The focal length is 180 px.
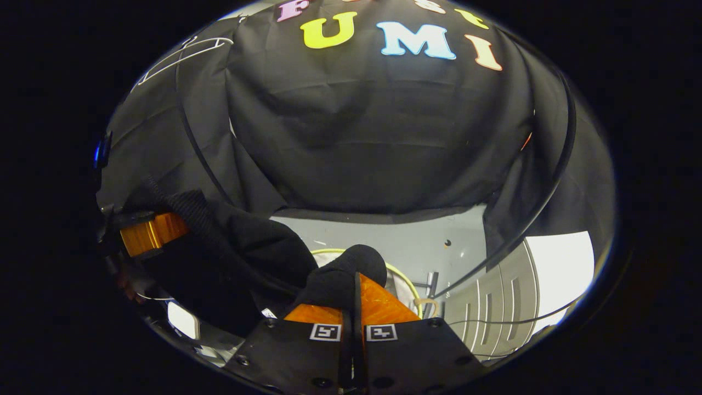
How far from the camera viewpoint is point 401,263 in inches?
38.31

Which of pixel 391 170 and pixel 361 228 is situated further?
pixel 361 228

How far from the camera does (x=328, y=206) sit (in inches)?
43.64

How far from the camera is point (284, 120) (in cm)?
73.5

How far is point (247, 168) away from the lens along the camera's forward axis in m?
0.867

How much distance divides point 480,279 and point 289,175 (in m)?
1.048

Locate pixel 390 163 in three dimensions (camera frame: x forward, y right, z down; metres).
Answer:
(0.835, 0.186, -0.217)

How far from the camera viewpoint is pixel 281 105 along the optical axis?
68.0 centimetres

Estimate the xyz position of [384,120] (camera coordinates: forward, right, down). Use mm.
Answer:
(686, 136, -405)

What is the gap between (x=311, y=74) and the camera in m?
0.569

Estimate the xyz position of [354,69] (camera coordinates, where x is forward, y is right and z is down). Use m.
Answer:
(0.545, 0.004, -0.644)

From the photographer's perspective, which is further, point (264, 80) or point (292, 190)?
point (292, 190)

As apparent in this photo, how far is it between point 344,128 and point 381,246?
2.649 feet

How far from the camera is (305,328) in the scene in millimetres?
62

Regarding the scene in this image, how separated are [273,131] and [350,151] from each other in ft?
1.389

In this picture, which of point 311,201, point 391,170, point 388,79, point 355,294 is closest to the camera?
point 355,294

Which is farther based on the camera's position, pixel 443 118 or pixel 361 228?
pixel 361 228

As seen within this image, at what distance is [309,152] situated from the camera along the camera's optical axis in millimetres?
845

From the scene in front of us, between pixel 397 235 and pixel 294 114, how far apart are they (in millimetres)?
998

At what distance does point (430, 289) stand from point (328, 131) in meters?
1.068

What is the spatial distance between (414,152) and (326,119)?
0.447m

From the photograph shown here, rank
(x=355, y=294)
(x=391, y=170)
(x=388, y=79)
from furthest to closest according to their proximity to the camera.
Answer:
(x=391, y=170), (x=388, y=79), (x=355, y=294)

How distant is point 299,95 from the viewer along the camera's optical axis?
0.643 metres
